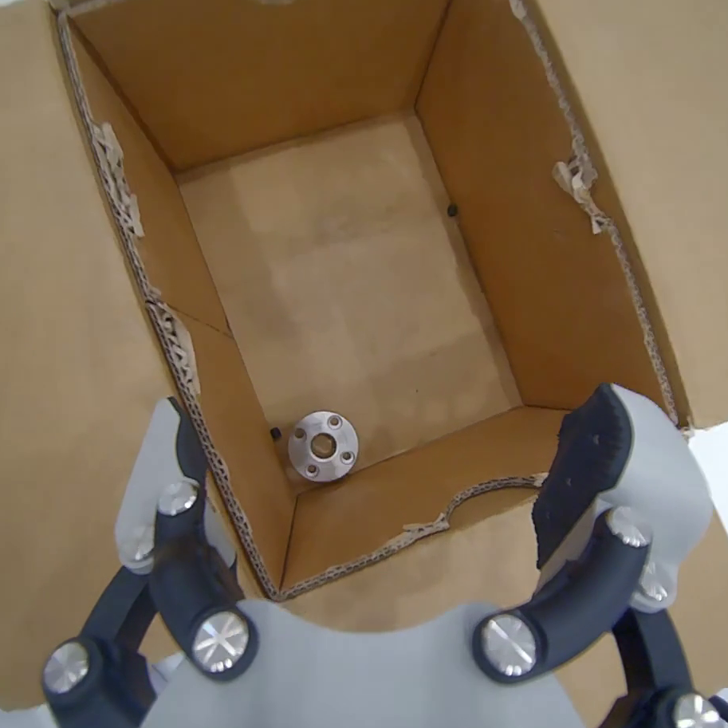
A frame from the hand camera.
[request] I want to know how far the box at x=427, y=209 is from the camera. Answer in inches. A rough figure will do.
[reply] 13
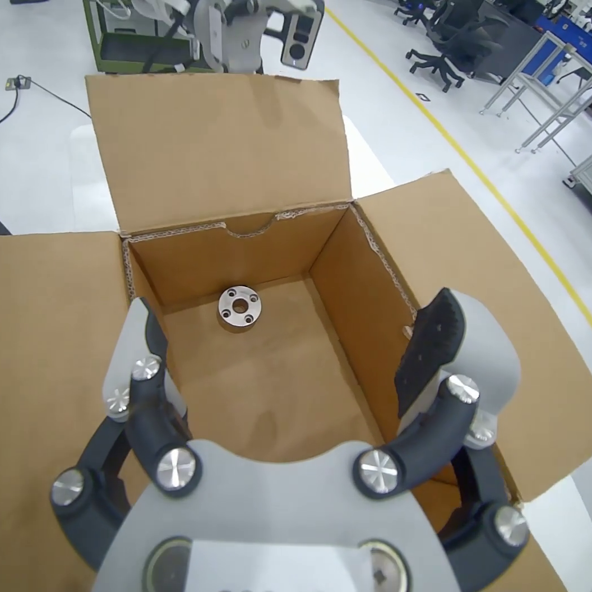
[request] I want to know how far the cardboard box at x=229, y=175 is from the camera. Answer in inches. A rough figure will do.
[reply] 10
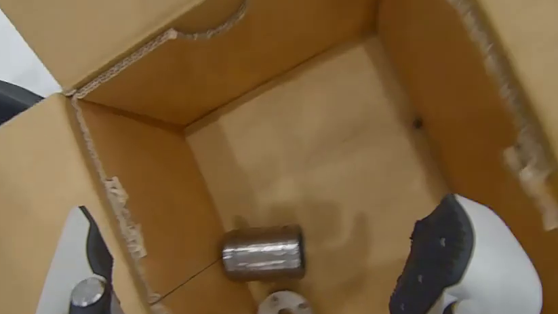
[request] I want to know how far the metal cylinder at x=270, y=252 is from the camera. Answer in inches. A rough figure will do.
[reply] 12
